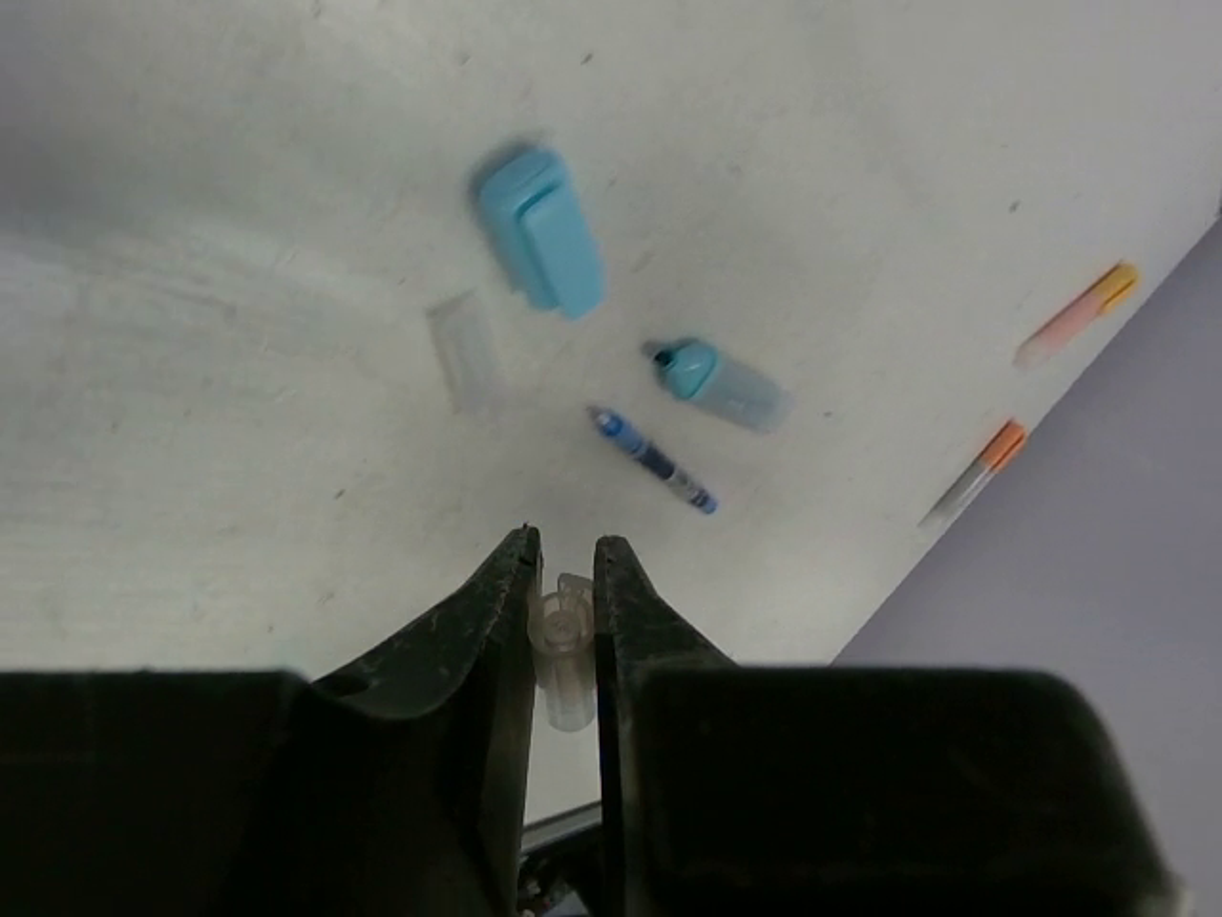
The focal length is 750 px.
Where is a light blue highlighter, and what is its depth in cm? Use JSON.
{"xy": [531, 214], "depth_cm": 18.2}
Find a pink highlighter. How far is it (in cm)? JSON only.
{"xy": [1114, 287], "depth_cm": 53.9}
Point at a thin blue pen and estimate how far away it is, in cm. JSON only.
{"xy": [608, 421], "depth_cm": 27.2}
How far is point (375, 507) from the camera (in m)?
0.24
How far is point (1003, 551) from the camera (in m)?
0.75
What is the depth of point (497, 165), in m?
0.19
